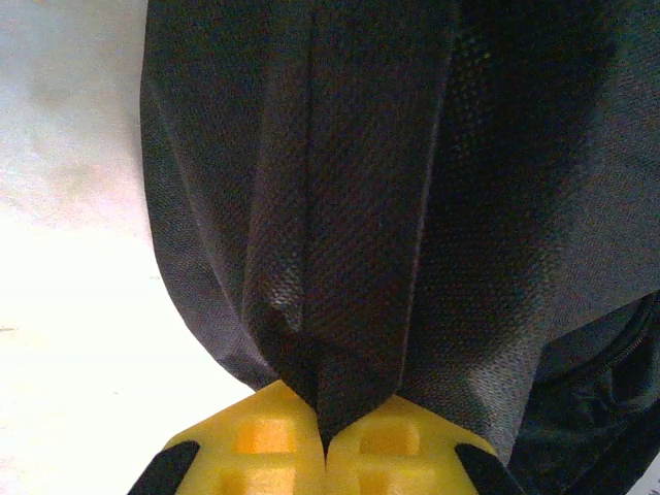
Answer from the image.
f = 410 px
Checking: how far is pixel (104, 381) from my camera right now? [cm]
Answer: 15.3 centimetres
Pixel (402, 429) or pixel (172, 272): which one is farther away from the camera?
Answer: pixel (172, 272)
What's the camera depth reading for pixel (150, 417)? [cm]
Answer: 16.9 centimetres
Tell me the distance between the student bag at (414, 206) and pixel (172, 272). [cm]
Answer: 9.8 centimetres
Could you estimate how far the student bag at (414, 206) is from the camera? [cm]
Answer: 6.5 centimetres
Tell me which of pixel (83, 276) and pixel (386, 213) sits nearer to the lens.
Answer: pixel (386, 213)
